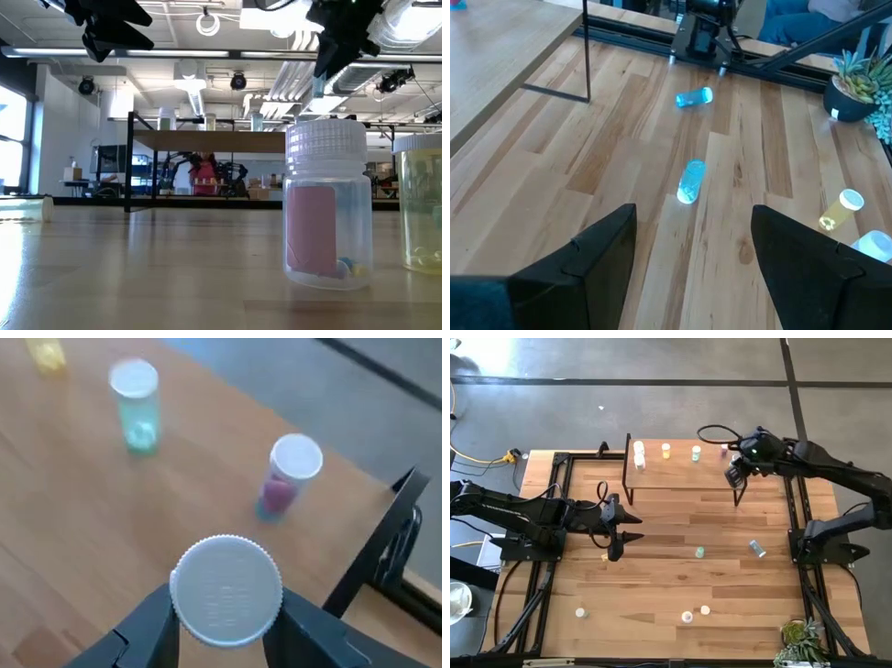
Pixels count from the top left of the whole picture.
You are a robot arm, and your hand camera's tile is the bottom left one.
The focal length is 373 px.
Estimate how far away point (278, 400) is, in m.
1.549
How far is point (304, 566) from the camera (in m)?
0.235
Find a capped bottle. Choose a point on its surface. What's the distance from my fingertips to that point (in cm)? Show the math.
Where the fingertips would meet: at (223, 596), depth ~ 10.9 cm
Capped bottle: at (226, 589), depth ~ 8.8 cm
Ahead = object depth - fingertip depth = 8.8 - 10.9 = -2.1 cm
Right of the fingertips ~ -0.1 cm
Down from the fingertips ~ -0.5 cm
Distance = sqrt(ahead**2 + right**2 + down**2) = sqrt((-2.1)**2 + (-0.1)**2 + (-0.5)**2) = 2.2 cm
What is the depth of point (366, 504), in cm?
25.3
